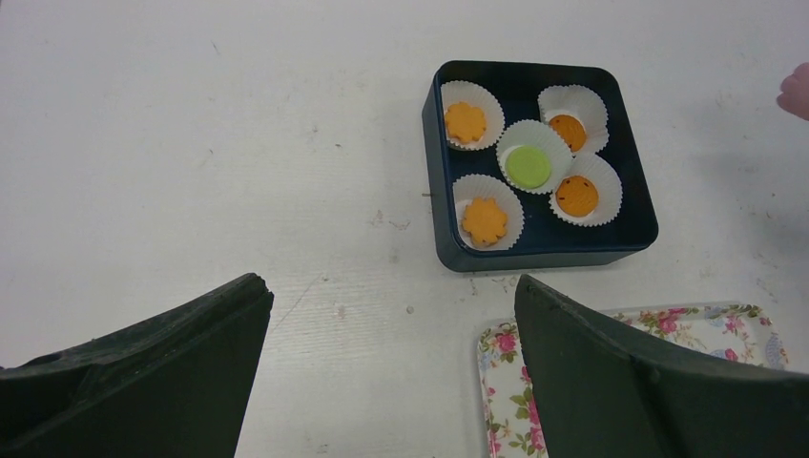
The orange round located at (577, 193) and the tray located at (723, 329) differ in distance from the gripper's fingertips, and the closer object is the orange round.
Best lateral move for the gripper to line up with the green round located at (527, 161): right.
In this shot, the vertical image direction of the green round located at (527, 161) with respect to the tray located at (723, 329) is up.
